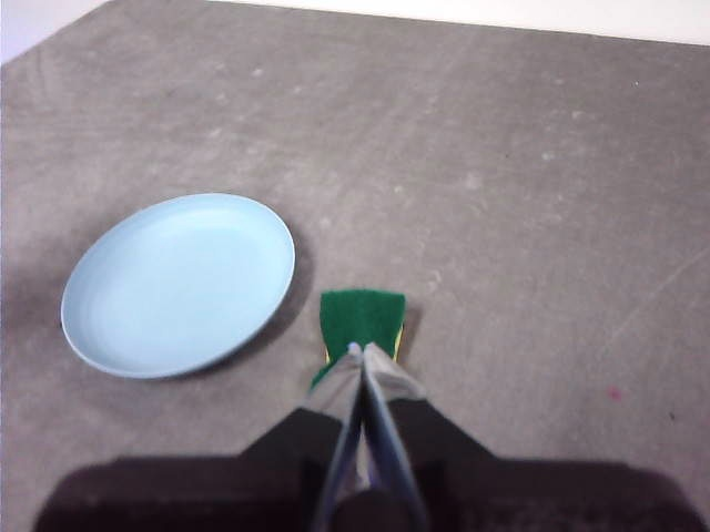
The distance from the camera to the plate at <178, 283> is 17.7 in.
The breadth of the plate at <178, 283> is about 7.7 in.
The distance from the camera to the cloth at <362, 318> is 14.8 in.
